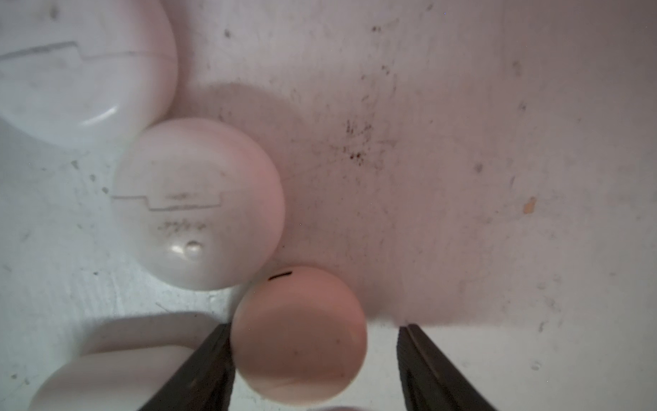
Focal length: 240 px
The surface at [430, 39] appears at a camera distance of 0.075m.
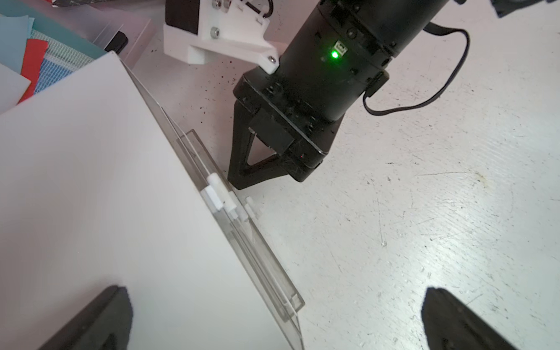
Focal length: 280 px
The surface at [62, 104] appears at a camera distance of 0.125m.
